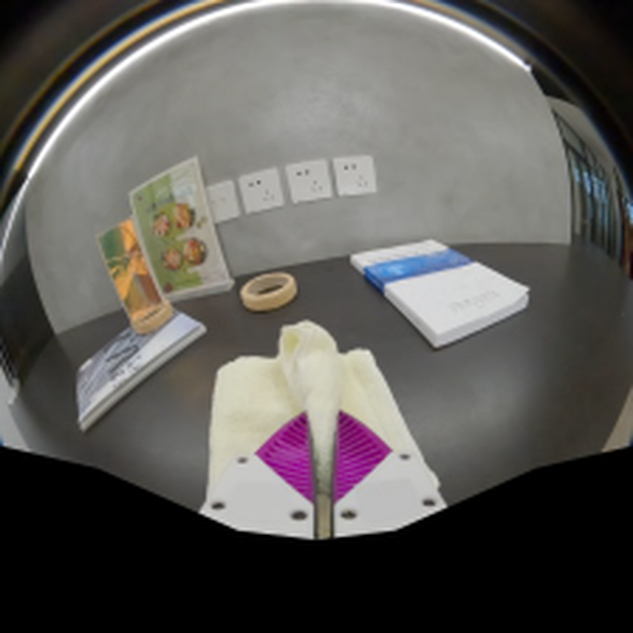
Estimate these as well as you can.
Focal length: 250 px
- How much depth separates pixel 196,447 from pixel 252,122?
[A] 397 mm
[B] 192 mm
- B
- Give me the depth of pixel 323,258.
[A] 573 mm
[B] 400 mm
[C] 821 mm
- A
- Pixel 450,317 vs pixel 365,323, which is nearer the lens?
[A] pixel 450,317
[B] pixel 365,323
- A
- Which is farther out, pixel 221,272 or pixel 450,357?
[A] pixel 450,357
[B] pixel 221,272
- B
